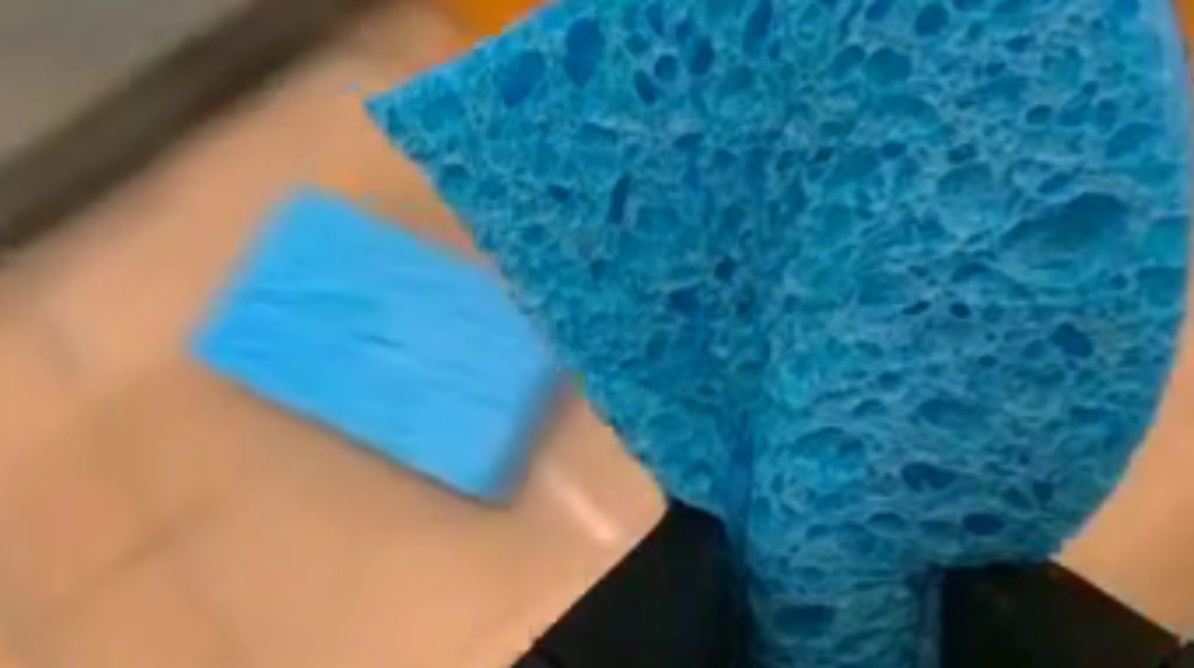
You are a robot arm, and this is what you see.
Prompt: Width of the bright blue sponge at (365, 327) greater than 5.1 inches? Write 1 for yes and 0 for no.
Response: 0

